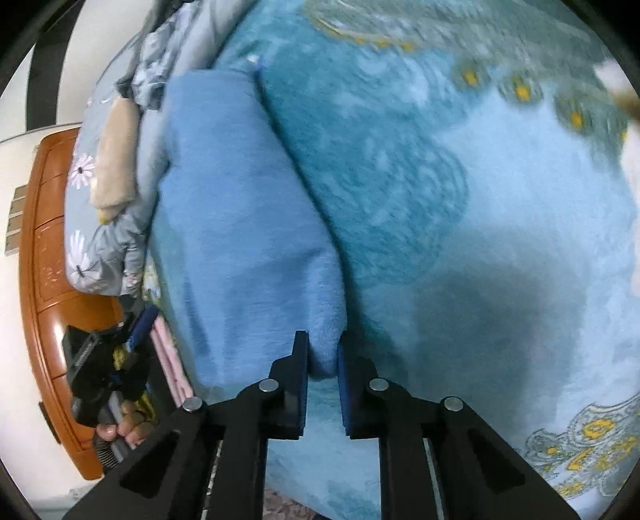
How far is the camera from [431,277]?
12.3cm

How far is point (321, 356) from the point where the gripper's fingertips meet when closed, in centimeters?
1.0

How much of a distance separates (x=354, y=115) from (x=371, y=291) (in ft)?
0.367

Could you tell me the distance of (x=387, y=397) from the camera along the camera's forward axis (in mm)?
73

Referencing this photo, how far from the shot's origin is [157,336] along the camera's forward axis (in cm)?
49.2

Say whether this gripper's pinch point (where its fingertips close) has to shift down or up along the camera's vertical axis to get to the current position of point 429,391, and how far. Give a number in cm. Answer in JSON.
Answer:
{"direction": "down", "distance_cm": 3.8}

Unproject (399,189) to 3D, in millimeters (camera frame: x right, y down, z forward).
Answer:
(45, -47, 125)

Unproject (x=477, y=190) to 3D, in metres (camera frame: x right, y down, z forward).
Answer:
(0.078, -0.041, 0.097)

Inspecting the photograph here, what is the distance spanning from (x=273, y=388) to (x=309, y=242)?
93mm

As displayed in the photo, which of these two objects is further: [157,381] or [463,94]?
[157,381]

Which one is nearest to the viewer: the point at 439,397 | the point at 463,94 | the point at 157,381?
the point at 463,94

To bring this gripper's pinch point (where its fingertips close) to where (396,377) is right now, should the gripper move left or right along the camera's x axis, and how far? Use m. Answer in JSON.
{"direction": "right", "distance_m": 0.050}

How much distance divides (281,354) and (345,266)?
0.230 ft

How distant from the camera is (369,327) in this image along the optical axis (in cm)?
15.5

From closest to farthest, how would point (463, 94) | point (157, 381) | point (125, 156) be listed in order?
1. point (463, 94)
2. point (125, 156)
3. point (157, 381)

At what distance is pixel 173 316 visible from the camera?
1.493ft

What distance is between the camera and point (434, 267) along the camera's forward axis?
12.1 cm

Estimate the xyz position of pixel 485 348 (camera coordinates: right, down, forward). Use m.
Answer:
(0.091, 0.040, 0.106)

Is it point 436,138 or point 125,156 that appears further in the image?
point 125,156

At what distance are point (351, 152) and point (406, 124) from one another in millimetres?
39

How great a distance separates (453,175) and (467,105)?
0.041m

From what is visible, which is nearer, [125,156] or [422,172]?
[422,172]

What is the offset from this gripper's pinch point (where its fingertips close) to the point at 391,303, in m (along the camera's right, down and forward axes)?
(0.043, -0.019, 0.012)

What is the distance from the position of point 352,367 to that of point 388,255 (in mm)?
69

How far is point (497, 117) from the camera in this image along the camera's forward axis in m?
0.079

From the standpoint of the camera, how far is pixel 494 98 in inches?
3.01

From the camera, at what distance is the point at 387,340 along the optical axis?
0.148 m
